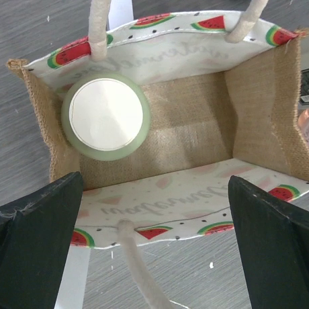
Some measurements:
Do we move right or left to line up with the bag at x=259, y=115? Right
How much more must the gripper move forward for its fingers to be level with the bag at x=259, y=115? 106 mm
